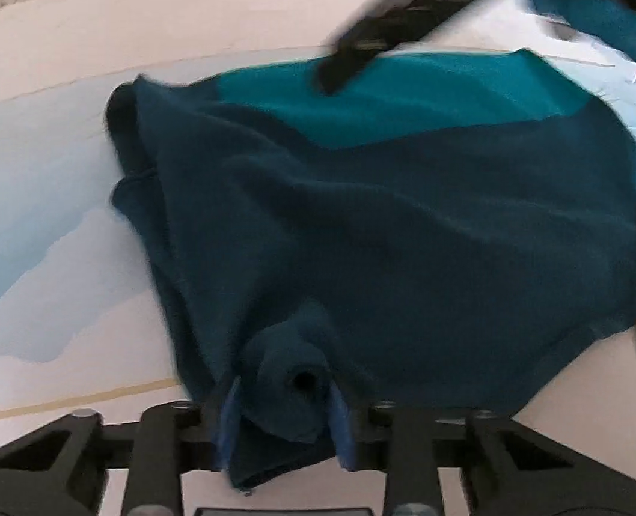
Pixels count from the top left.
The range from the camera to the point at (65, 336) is 17 cm.
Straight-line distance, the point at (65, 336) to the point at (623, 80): 70 cm.
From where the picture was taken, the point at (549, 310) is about 21 cm away.
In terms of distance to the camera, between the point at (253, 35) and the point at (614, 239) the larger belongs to the point at (253, 35).
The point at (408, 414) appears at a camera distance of 9 cm.
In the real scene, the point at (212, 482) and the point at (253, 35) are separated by 34 cm, point to point.
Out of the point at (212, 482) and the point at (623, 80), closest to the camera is the point at (212, 482).
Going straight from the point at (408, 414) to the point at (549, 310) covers 16 cm.
